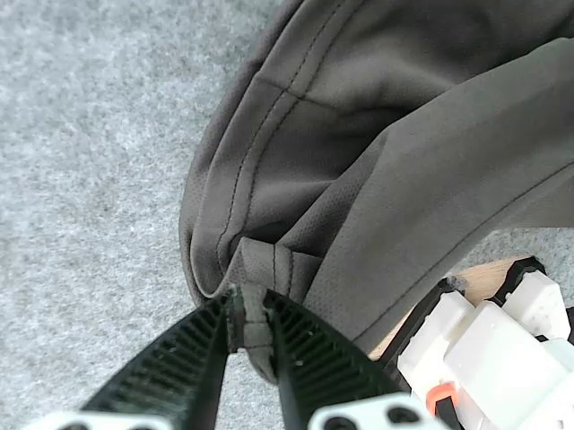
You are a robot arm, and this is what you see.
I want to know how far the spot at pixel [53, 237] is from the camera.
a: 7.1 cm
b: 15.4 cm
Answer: b: 15.4 cm
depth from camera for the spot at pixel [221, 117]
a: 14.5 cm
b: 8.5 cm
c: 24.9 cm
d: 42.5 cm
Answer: a: 14.5 cm
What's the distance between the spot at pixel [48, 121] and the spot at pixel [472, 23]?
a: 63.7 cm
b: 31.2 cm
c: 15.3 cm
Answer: c: 15.3 cm
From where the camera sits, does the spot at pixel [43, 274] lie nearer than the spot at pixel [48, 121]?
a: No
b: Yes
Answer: a: No
